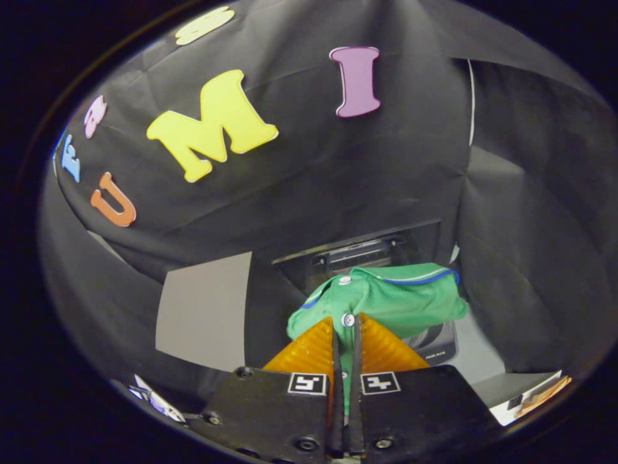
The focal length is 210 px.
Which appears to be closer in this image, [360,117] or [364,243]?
[364,243]

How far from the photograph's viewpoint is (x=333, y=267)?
445mm

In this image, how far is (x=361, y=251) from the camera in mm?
414

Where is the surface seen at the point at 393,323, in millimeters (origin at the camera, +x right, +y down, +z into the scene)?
(58, 77, 127)

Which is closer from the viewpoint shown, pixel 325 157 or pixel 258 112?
pixel 258 112

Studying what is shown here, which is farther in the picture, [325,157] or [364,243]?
[325,157]

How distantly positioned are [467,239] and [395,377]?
0.950 metres

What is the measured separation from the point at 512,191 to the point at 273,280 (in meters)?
0.748

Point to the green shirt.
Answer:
(382,299)

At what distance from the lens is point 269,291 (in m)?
0.465

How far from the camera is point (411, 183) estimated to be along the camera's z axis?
68.8 cm

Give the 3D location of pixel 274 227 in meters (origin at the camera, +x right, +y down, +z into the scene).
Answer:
(-0.148, -0.024, 0.879)

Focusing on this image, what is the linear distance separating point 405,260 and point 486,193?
45.2cm

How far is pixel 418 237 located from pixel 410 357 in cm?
36.8

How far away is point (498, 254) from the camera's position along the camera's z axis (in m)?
0.534

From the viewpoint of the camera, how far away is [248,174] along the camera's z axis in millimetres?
637

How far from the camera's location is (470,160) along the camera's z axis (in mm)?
517

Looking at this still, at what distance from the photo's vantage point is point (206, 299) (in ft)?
1.370

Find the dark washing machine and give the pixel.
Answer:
(376, 251)
